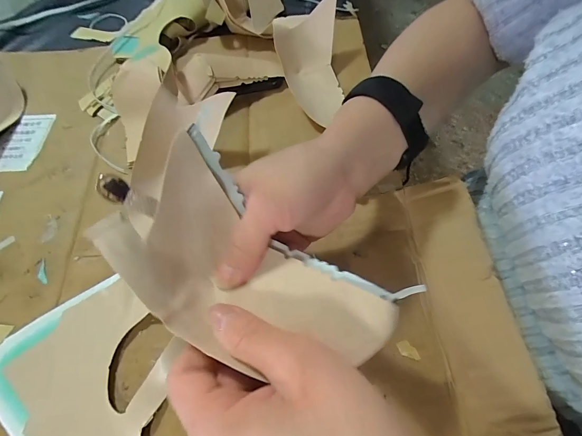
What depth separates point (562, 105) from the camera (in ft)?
0.488

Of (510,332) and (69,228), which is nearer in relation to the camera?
(510,332)

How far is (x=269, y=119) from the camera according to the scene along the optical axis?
0.343 meters

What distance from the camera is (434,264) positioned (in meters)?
0.245

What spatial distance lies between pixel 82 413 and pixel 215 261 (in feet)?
0.506

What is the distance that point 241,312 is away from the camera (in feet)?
0.533

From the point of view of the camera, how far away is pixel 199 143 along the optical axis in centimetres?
17.5

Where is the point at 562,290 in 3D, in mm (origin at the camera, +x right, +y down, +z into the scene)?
(125, 33, 146)

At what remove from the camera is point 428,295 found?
23.7 cm

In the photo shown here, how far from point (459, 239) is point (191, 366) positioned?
206 millimetres

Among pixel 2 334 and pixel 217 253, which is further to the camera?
pixel 2 334

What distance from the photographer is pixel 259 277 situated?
18.6 cm

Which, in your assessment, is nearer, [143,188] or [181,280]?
[181,280]

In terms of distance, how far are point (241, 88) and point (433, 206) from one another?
232mm

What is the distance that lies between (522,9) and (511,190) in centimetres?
13.9

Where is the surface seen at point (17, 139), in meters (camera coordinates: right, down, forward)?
(-0.301, -0.086, 0.349)

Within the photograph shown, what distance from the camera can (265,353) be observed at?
0.137 metres

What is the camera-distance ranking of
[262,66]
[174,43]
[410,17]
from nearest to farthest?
1. [262,66]
2. [174,43]
3. [410,17]

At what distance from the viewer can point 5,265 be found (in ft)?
0.914

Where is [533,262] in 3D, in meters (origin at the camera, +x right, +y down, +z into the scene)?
(0.124, 0.023, 0.162)

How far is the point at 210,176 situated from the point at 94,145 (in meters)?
0.223

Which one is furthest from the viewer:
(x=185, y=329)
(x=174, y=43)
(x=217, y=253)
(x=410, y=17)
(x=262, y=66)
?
(x=410, y=17)

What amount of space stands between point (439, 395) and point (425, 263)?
3.56 inches
